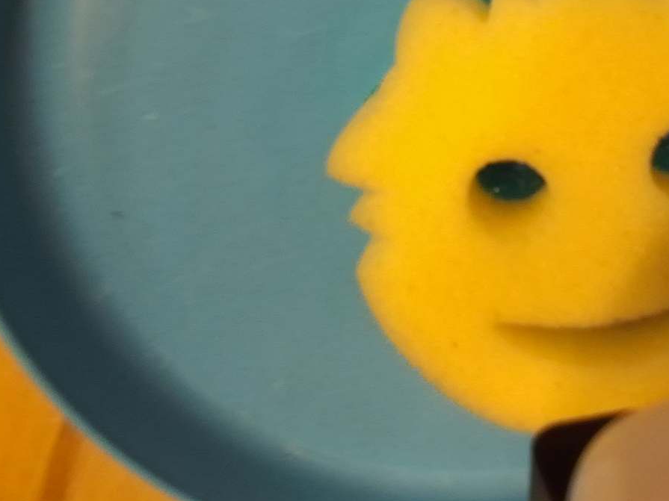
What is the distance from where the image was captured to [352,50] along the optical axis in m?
0.178

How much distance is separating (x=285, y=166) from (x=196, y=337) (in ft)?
0.176

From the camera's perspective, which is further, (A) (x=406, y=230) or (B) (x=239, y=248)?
(B) (x=239, y=248)

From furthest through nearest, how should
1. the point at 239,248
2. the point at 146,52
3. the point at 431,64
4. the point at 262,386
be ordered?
the point at 262,386, the point at 239,248, the point at 146,52, the point at 431,64

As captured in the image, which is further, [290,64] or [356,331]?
[356,331]

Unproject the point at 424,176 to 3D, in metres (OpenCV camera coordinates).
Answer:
(0.017, -0.014, 0.150)

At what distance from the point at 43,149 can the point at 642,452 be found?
0.512 feet

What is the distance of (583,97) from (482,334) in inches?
2.10

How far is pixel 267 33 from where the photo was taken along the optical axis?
177 mm

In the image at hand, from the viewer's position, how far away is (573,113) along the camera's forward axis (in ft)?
0.461

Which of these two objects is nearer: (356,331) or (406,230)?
(406,230)

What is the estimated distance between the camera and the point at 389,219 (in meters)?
0.155

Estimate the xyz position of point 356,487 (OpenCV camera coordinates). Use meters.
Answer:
(0.007, 0.068, 0.232)

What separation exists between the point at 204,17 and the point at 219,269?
62 mm

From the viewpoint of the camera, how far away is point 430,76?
14.2 centimetres

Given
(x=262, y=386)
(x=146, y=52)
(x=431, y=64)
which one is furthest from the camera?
(x=262, y=386)

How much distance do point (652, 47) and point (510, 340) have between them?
66 millimetres

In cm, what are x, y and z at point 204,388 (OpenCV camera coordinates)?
(-3.3, 3.7, 22.2)

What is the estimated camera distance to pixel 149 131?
0.188 metres

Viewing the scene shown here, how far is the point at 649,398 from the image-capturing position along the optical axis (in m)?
0.160

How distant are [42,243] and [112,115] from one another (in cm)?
3.5

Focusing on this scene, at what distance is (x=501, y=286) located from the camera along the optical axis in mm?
157

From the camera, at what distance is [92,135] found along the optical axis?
18.9cm
